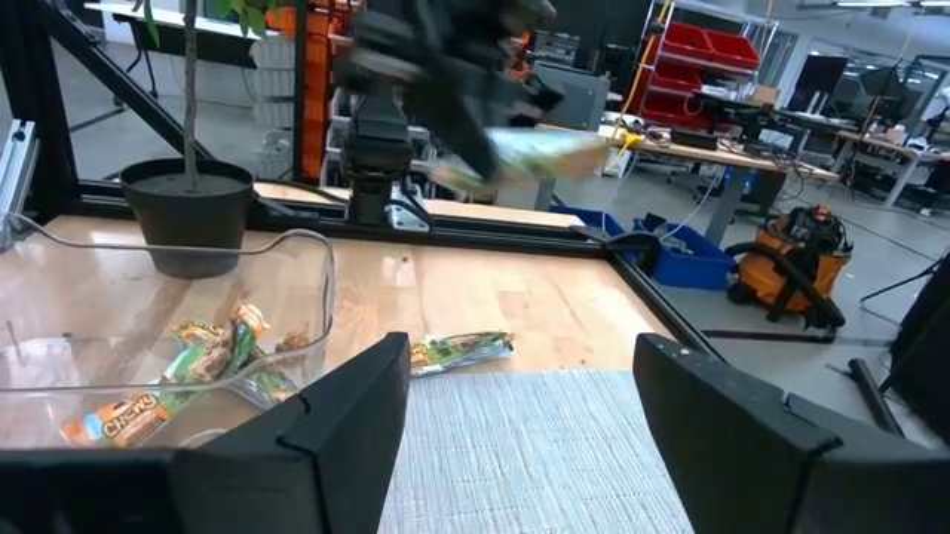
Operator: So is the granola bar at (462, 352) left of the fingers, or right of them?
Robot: left
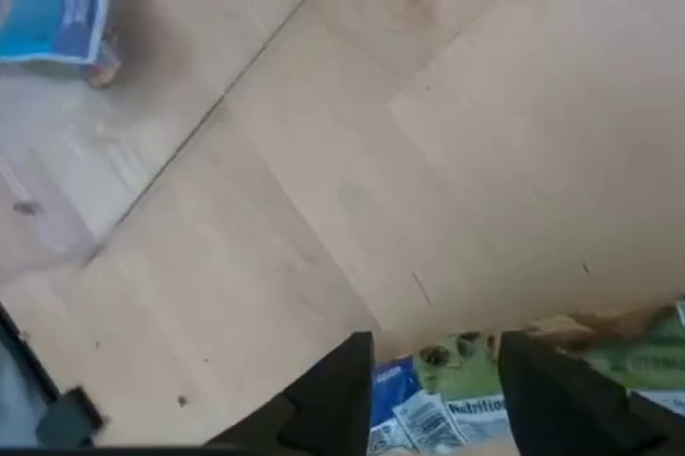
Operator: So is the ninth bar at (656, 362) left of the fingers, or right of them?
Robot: right
